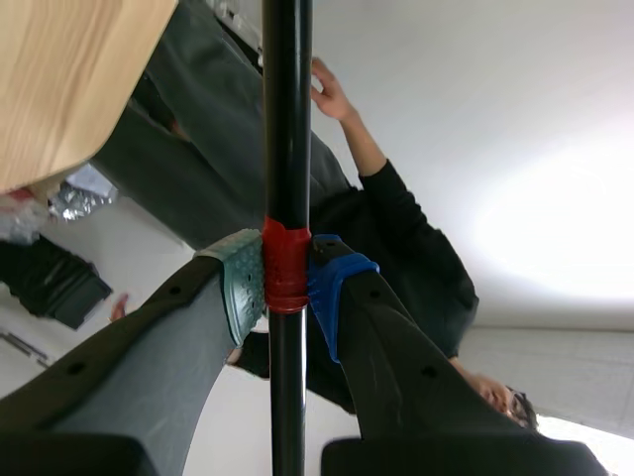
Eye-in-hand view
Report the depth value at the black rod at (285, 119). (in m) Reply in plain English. 0.11m.
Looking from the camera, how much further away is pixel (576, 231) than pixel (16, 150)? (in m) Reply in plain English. Estimated 1.36m.
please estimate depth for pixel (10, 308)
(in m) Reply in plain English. The depth is 2.21m.
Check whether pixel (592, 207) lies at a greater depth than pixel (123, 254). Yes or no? No
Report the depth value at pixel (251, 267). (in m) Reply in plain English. Looks like 0.12m.
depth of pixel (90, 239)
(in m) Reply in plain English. That's 2.19m.
